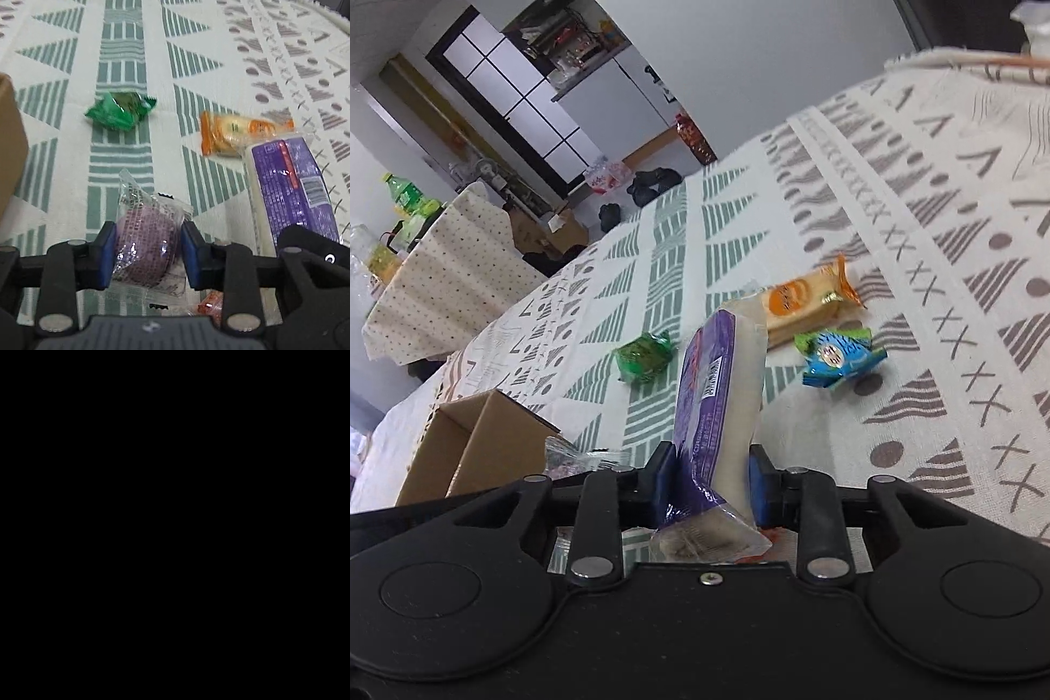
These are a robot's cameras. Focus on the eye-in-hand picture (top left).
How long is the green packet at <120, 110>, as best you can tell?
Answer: about 5.5 centimeters
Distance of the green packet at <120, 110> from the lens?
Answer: about 26.9 centimeters
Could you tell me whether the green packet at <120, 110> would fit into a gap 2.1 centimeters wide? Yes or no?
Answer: no
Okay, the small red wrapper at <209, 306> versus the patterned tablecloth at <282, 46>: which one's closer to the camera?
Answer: the small red wrapper
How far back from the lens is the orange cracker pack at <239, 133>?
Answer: about 29.1 centimeters
